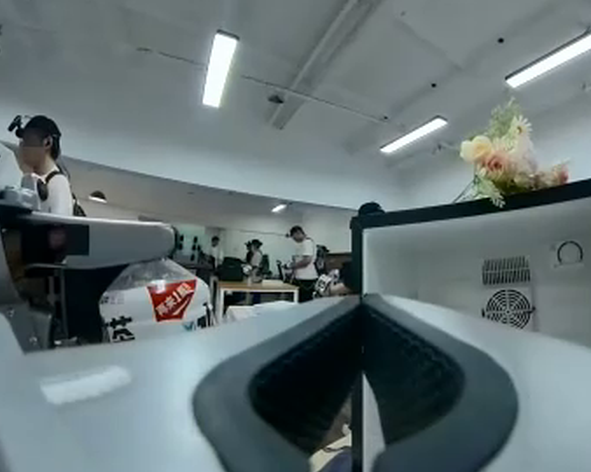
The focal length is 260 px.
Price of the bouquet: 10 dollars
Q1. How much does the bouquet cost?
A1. The bouquet costs 10 dollars.

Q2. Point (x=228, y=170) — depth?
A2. 4.30 m

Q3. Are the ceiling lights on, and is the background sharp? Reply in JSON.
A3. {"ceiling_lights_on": true, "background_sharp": false}

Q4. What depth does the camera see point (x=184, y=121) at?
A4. 4.00 m

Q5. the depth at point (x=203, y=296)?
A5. 0.20 m

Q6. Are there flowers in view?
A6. Yes, there is a bunch of flowers at the upper right.

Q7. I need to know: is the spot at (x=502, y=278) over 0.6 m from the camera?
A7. nope

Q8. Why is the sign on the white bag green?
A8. It's red, not green.

